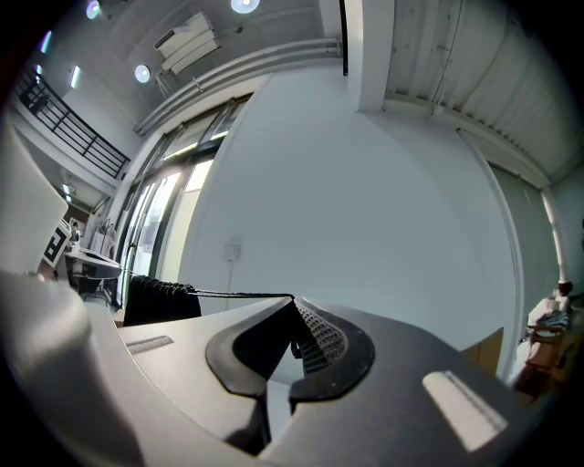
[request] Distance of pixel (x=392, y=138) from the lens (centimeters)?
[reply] 71.1 cm from the camera.
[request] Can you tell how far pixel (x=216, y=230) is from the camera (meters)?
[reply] 0.744 m from the camera.
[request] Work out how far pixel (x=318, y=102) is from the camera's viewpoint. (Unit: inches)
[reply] That's 39.7 in.
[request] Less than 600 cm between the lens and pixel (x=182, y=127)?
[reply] yes
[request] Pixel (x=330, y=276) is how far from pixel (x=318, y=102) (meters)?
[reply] Best guess: 1.473 m.
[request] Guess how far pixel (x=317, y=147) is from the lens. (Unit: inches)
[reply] It's about 31.2 in away.
